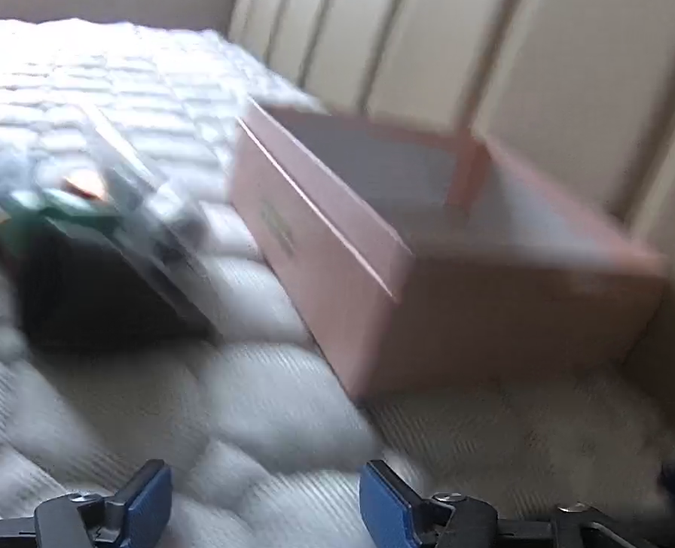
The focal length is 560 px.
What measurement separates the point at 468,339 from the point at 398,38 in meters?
0.452

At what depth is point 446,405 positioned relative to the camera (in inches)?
9.50

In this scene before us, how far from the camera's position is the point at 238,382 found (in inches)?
8.51

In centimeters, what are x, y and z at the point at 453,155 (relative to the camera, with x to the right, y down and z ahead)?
(9.0, -9.2, 42.6)

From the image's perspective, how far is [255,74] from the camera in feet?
2.773

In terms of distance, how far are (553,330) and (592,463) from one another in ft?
0.214

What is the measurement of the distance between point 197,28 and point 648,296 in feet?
6.642

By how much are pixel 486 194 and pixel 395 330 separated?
0.846ft

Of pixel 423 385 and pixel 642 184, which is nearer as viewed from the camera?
pixel 423 385

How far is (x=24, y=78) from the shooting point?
1.852 feet

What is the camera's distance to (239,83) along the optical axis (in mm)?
743

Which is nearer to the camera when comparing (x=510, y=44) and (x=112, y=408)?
(x=112, y=408)

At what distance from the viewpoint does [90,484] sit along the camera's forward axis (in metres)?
0.155

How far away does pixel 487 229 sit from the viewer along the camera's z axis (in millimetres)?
431

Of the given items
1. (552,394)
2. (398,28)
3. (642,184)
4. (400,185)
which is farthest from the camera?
(398,28)

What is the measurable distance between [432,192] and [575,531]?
0.368 metres

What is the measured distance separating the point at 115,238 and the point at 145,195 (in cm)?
2.4

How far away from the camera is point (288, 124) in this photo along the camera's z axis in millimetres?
357

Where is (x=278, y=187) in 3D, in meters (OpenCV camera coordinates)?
(-0.030, -0.045, 0.289)

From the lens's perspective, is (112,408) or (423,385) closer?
(112,408)

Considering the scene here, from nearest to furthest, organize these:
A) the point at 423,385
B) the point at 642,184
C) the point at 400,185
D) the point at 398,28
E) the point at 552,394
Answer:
the point at 423,385
the point at 552,394
the point at 642,184
the point at 400,185
the point at 398,28

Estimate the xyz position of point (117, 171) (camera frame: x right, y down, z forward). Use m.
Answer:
(-0.105, -0.052, 0.256)

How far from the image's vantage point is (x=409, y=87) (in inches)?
21.96
